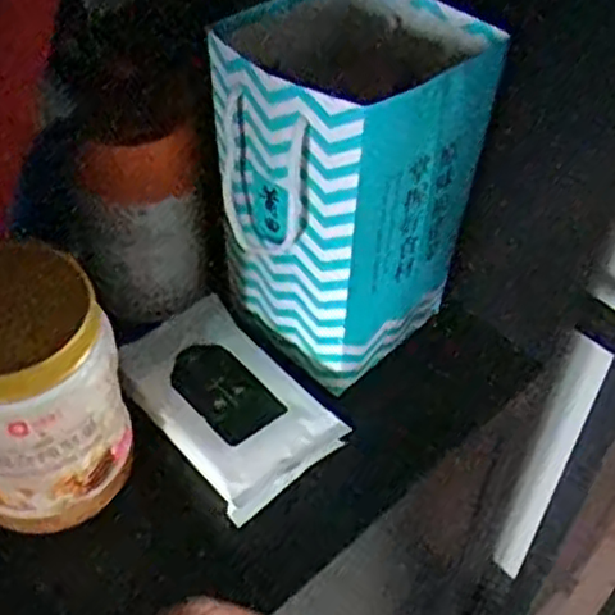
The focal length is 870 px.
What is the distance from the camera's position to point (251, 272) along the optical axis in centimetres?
57.6

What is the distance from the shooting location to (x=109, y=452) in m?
0.51

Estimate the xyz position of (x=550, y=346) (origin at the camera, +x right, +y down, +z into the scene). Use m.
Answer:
(0.186, 0.030, 0.670)

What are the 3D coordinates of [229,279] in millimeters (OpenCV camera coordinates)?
(-54, -19, 609)

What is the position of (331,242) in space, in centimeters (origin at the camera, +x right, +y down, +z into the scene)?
(1.3, -3.7, 49.2)

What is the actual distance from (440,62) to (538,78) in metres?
0.07

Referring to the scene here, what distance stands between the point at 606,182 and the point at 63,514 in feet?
1.31

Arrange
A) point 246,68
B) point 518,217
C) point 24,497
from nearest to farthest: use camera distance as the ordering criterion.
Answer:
point 246,68, point 24,497, point 518,217

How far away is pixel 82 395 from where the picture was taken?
45.4cm

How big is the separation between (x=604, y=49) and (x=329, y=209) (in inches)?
6.55

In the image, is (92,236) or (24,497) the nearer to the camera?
(24,497)

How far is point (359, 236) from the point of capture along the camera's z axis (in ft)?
1.59

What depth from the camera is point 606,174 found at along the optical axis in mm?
561

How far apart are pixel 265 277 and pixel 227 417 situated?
9.2 centimetres

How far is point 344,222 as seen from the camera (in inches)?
18.71

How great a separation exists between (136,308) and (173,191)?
0.324 feet

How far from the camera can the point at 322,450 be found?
54.0 cm

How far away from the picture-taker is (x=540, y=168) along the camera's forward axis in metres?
0.58

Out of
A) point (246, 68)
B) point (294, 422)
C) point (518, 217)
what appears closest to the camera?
point (246, 68)

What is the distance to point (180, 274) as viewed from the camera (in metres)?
0.61

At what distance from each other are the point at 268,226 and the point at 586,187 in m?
0.22

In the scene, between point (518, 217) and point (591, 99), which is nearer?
point (591, 99)

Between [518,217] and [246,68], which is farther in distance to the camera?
[518,217]
